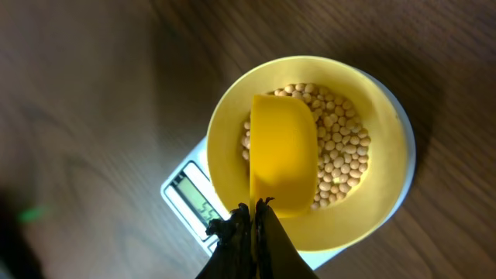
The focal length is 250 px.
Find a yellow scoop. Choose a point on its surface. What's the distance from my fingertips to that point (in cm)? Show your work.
Where the fingertips would meet: at (245, 230), depth ≈ 9.5 cm
Yellow scoop: at (283, 139), depth ≈ 12.1 cm
Ahead = object depth − fingertip depth = 12.1 − 9.5 = 2.6 cm
Right of the fingertips ≈ 1.8 cm
Down from the fingertips ≈ -3.4 cm
Distance = √(ahead² + right² + down²) = √(2.6² + 1.8² + (-3.4)²) = 4.6 cm
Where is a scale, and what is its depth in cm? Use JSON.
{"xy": [190, 197], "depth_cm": 25.2}
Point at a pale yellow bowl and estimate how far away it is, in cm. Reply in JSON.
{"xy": [333, 227], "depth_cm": 16.3}
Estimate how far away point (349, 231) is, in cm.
15.1
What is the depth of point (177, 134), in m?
0.268
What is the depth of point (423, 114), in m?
0.199
